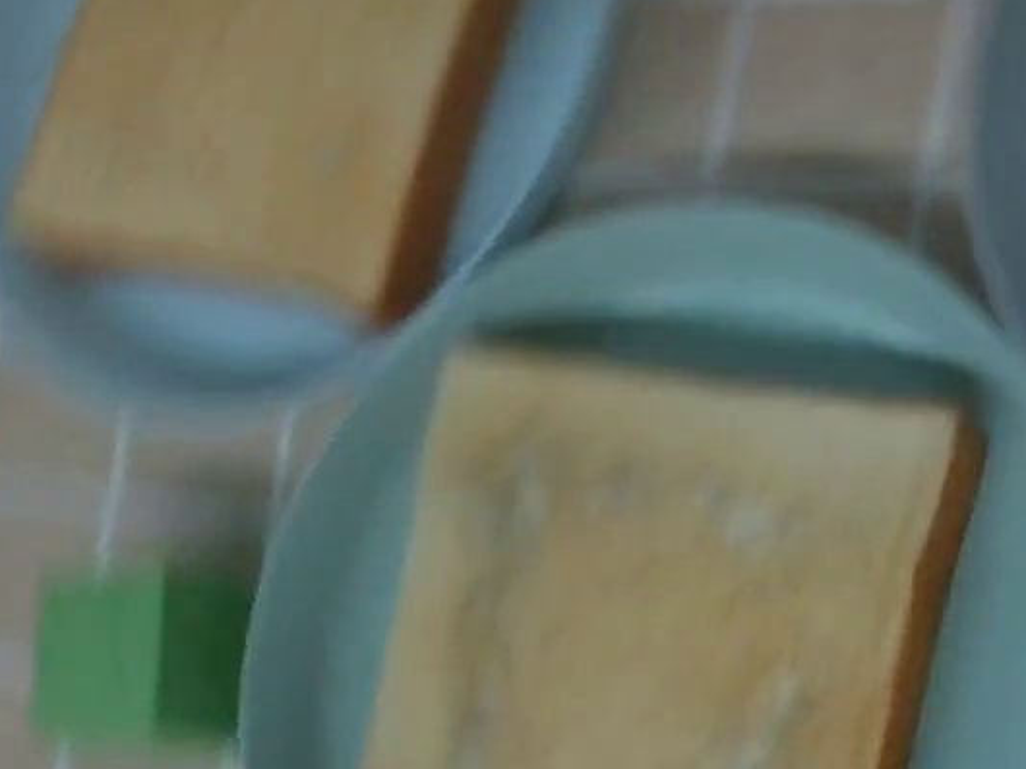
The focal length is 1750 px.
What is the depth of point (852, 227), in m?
0.333
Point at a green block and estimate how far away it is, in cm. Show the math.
Pixel: (136, 682)
Edges: (35, 650), (241, 663)
Size in pixels = sqrt((241 - 35)^2 + (663 - 650)^2) = 206 px
True size: about 4.5 cm
Distance from the camera = focal length * true size / size in pixels = 1750 * 4.5 / 206 = 38.2 cm
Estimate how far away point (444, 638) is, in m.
0.346
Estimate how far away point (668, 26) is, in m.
0.382
